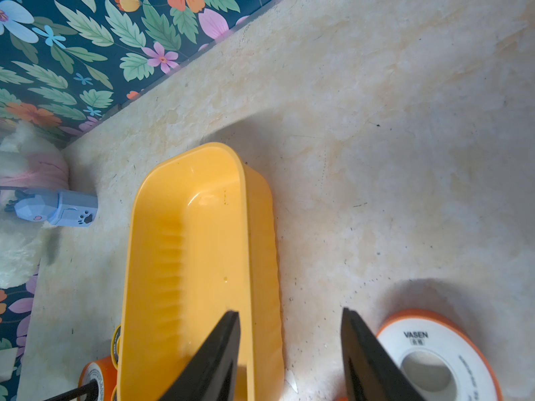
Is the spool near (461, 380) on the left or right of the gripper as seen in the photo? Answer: right
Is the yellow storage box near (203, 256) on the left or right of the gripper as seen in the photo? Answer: left
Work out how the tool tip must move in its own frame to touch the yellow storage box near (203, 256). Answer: left 9.6 centimeters, down 9.6 centimeters, forward 15.1 centimeters
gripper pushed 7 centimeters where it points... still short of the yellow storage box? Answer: yes
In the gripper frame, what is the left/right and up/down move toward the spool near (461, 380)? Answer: right 10.9 centimeters, down 6.7 centimeters
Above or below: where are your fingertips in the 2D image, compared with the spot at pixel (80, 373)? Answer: above
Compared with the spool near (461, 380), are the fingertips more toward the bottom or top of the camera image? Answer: top
